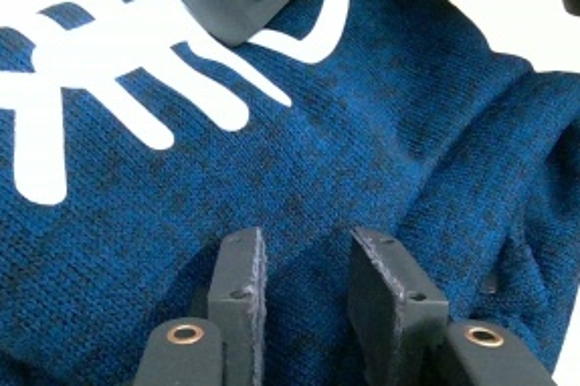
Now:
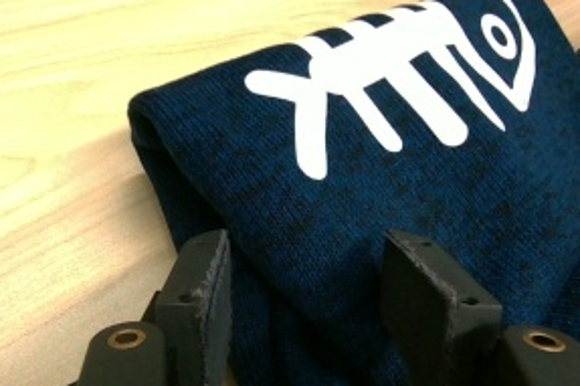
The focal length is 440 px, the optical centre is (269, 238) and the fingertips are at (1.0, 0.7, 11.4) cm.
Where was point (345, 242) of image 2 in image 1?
[101, 278]
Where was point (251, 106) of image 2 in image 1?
out of view
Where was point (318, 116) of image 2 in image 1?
[51, 123]
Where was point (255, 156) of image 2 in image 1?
out of view
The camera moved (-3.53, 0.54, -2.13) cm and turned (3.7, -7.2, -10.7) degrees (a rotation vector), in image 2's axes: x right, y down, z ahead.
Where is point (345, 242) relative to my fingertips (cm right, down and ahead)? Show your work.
Same point in image 1: (101, 278)
Lens distortion: small
Corrected for the turn = (101, 278) rotated by (-3.7, 7.2, 10.7) degrees = (154, 279)
Parallax in x = 154 - 345 = -191 px
Pixels from centre = 154 - 269 = -115 px
Depth = (focal length * move right - pixels from centre * move ahead) / parallax = (440 * (-3.53) - (-115) * (-2.13)) / (-191) = (-1553.2 - 244.95) / (-191) = -1798.15 / (-191) = 9.4 cm
Right of the camera = (x - centre x) * depth / focal length = (345 - 269) * 9.4 / 440 = 1.6 cm
Down from the camera = (y - centre y) * depth / focal length = (242 - 238) * 9.4 / 440 = 0.1 cm
Offset = (right, down, depth) - fingertips = (1.6, 0.1, 9.4) - (1.0, 0.7, 11.4) = (0.6, -0.6, -2.0) cm
Between the fingers? maybe
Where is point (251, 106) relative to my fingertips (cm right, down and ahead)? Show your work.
Same point in image 1: out of view, so can't triangulate
Depth: about 10.1 cm
Right of the camera = (x - centre x) * depth / focal length = (251 - 269) * 10.1 / 440 = -0.4 cm
Down from the camera = (y - centre y) * depth / focal length = (106 - 238) * 10.1 / 440 = -3.0 cm
Offset = (right, down, depth) - fingertips = (-0.4, -3.0, 10.1) - (1.0, 0.7, 11.4) = (-1.4, -3.7, -1.3) cm
Between the fingers? no
